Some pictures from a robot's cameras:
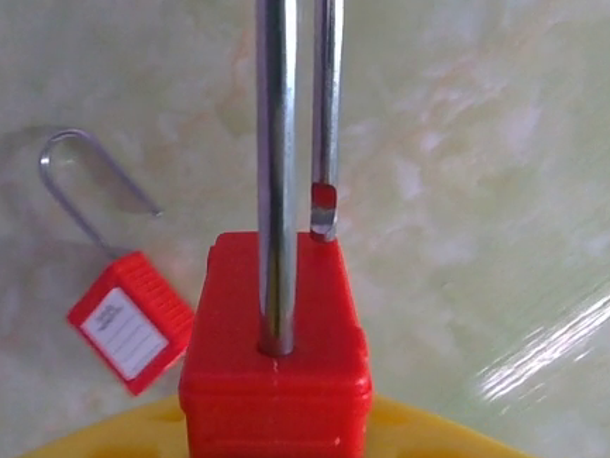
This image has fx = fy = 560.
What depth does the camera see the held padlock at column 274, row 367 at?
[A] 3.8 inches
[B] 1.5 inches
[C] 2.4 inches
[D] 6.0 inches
[C]
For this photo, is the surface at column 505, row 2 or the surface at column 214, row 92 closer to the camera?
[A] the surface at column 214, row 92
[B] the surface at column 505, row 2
[B]
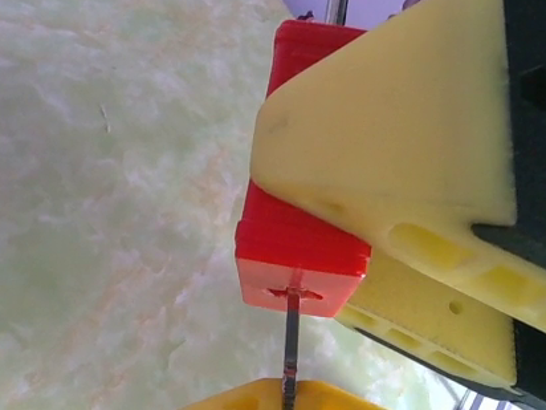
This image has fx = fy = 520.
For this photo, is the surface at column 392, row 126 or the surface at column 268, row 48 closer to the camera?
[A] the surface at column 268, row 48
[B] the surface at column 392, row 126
[B]
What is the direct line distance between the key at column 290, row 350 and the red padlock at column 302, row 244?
0.9 inches
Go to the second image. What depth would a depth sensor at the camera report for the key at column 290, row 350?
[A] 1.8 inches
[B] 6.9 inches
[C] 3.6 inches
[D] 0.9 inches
[C]
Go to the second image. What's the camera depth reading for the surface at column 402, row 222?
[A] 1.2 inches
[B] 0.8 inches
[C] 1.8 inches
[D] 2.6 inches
[D]
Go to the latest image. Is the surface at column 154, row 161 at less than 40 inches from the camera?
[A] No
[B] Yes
[B]
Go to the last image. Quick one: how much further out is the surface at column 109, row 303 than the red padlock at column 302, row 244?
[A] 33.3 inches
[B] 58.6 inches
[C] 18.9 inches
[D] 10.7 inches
[D]
